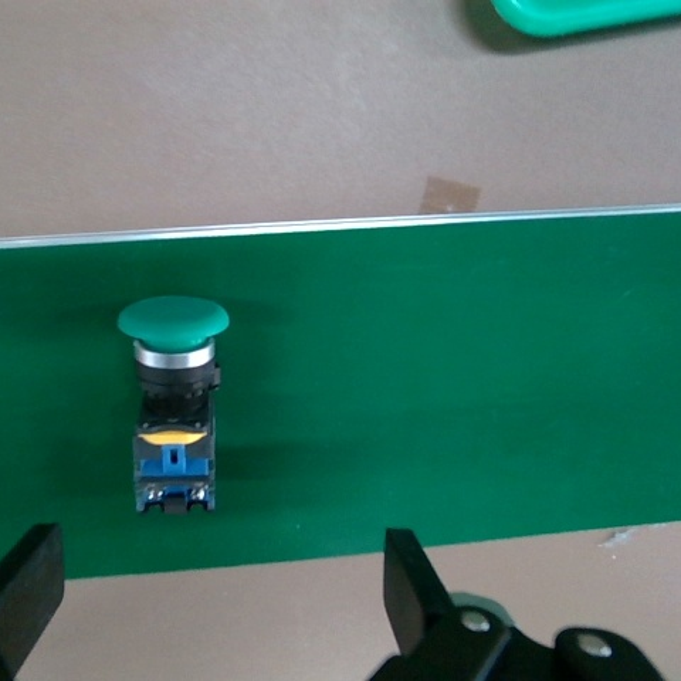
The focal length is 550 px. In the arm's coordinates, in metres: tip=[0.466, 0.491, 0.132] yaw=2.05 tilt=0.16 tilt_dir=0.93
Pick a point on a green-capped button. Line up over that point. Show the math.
Green-capped button: pixel (170, 325)
Where the gripper would land: (225, 445)
Offset right in the image ≈ -0.017 m
Offset up in the image ≈ 0.058 m
Image right, in the arm's axes = (cos(yaw), sin(yaw)) = (cos(2.05), sin(2.05)) = (-0.461, 0.887)
Image up, in the arm's axes = (-sin(yaw), cos(yaw)) = (-0.887, -0.461)
Move = offset right × image right + offset up × image up = -0.017 × (-0.461, 0.887) + 0.058 × (-0.887, -0.461) = (-0.044, -0.042) m
Target = tip + move = (0.466, 0.491) + (-0.044, -0.042) = (0.422, 0.449) m
Length of the move = √((-0.044)² + (-0.042)²) = 0.061 m
Already lined up (within 0.02 m)? 0.061 ≥ 0.02, so no
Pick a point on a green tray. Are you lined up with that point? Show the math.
Green tray: pixel (470, 379)
Where the gripper would land: (225, 445)
Offset right in the image ≈ 0.104 m
Offset up in the image ≈ 0.024 m
Image right, in the arm's axes = (cos(yaw), sin(yaw)) = (cos(2.05), sin(2.05)) = (-0.461, 0.887)
Image up, in the arm's axes = (-sin(yaw), cos(yaw)) = (-0.887, -0.461)
Move = offset right × image right + offset up × image up = 0.104 × (-0.461, 0.887) + 0.024 × (-0.887, -0.461) = (-0.069, 0.081) m
Target = tip + move = (0.466, 0.491) + (-0.069, 0.081) = (0.397, 0.572) m
Length of the move = √((-0.069)² + 0.081²) = 0.106 m
Lined up (within 0.02 m)? 0.106 ≥ 0.02, so no
